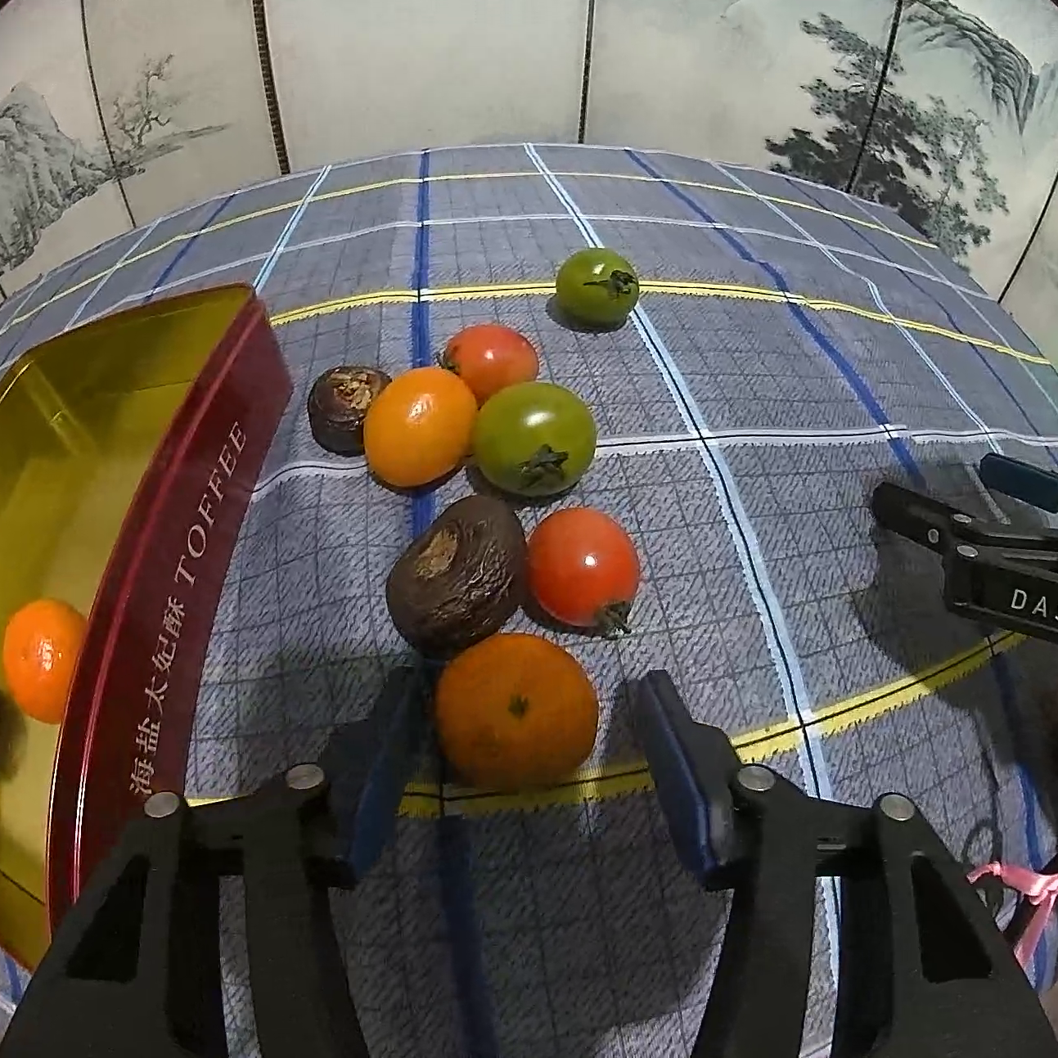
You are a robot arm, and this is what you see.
Operator: need width of the red tomato seen at (583, 566)
Measure in cm. A rough figure will do. Number only.
Robot: 3
Operator: From the camera's point of view, is the lone green tomato seen at (596, 285) or the wrinkled dark fruit seen at (456, 574) farther away?
Robot: lone green tomato
Operator: Can I get the width of the wrinkled dark fruit seen at (456, 574)? Measure in cm. A rough figure will do. Number only.
Robot: 4
Operator: Can I get the width of the orange fruit seen at (419, 425)? Measure in cm. A rough figure will do. Number only.
Robot: 4
Operator: For this image, determine the depth of the orange mandarin. Measure in cm. A rough figure will do. Number only.
Robot: 10
